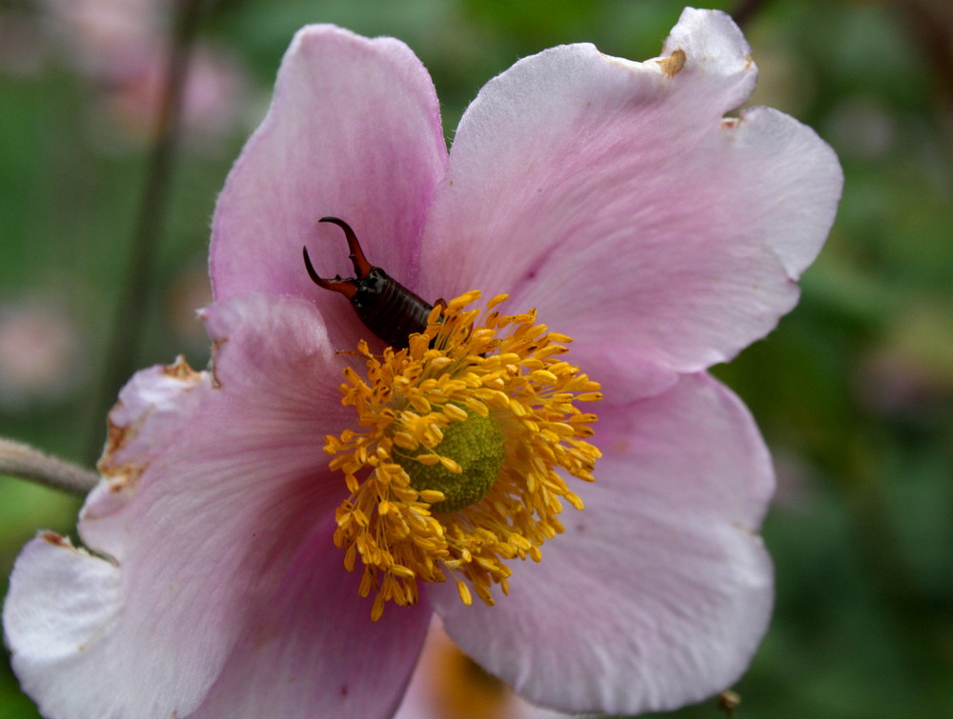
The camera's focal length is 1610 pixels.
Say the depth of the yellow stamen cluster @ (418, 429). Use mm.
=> ~93mm
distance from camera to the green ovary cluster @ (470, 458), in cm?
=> ~9.6cm
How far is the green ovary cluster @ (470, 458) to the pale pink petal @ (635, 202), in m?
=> ~0.018m
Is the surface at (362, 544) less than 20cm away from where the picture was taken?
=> yes
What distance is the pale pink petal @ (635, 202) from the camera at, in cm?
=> ~9.7cm
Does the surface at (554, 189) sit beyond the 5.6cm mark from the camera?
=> yes
